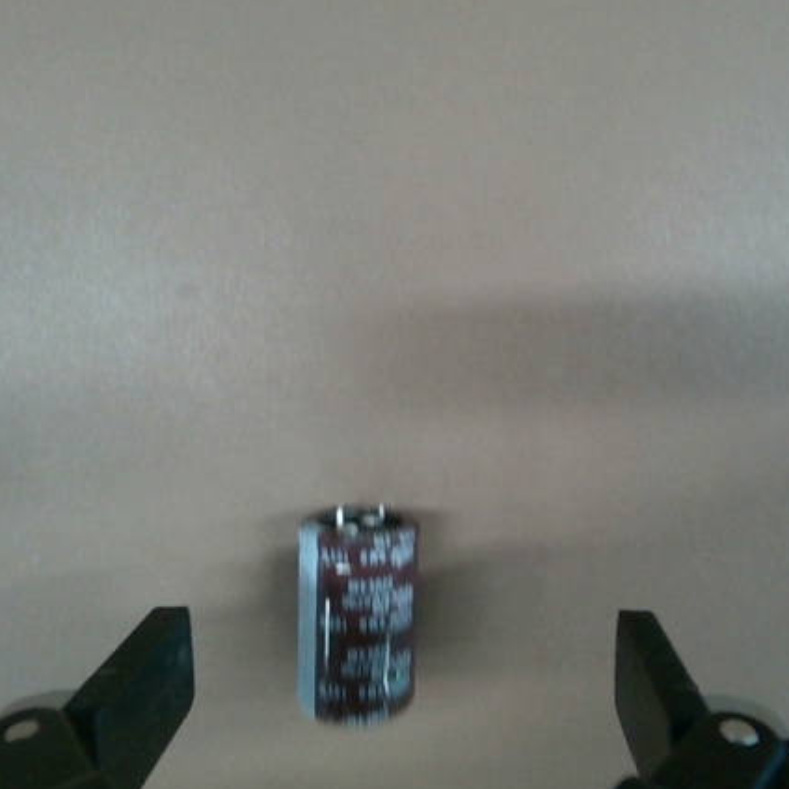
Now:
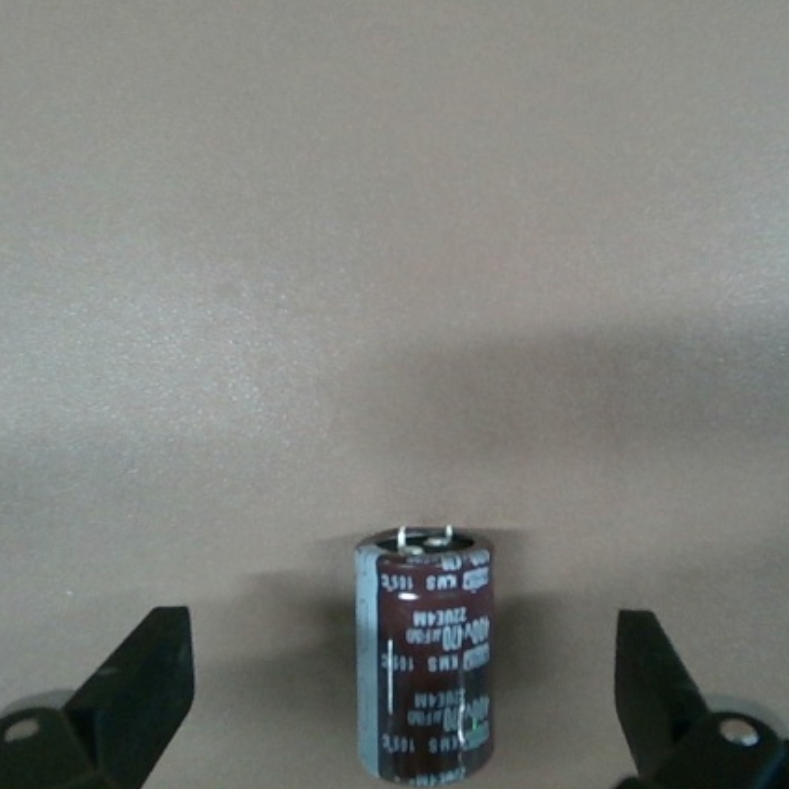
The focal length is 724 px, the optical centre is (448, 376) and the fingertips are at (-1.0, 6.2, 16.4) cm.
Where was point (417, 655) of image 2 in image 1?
[350, 617]
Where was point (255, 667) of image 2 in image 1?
[208, 626]
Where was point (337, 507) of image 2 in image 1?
[285, 484]
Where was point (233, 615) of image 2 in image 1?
[188, 581]
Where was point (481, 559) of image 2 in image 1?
[407, 535]
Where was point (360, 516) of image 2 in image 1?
[305, 492]
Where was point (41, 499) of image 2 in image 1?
[11, 472]
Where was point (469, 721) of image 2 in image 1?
[393, 672]
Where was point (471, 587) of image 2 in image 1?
[398, 560]
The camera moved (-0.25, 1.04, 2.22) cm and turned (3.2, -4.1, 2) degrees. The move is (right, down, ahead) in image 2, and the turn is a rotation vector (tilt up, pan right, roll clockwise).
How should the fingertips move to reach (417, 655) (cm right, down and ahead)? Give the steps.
Same point in image 1: (350, 617)
Lens distortion: small
Corrected for the turn = (350, 617) rotated by (-3.2, 4.1, -2) degrees = (410, 663)
Shift in y = 663 - 655 = 8 px, too small to triangulate
Depth by eye: about 14.3 cm
Right of the camera = (x - centre x) * depth / focal length = (417 - 448) * 14.3 / 724 = -0.6 cm
Down from the camera = (y - centre y) * depth / focal length = (655 - 376) * 14.3 / 724 = 5.5 cm
From the fingertips = (right, down, depth) - fingertips = (-0.6, 5.5, 14.3) - (-1.0, 6.2, 16.4) = (0.4, -0.7, -2.1) cm
If I closed now, would that point be between the fingertips? yes
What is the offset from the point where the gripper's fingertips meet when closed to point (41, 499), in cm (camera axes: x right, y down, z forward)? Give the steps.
Same point in image 1: (11, 472)
Lens distortion: small
Corrected for the turn = (11, 472) rotated by (-3.2, 4.1, -2) degrees = (79, 523)
Shift in x = 79 - 41 = 38 px
Pixels from centre = 79 - 448 = -369 px
Depth = (focal length * move right - pixels from centre * move ahead) / shift = (724 * (-0.25) - (-369) * 2.22) / 38 = (-181 - (-819.18)) / 38 = 638.18 / 38 = 16.8 cm
Right of the camera = (x - centre x) * depth / focal length = (41 - 448) * 16.8 / 724 = -9.4 cm
Down from the camera = (y - centre y) * depth / focal length = (499 - 376) * 16.8 / 724 = 2.9 cm
From the fingertips = (right, down, depth) - fingertips = (-9.4, 2.9, 16.8) - (-1.0, 6.2, 16.4) = (-8.4, -3.3, 0.4) cm
If I closed now, would that point be between the fingertips? no
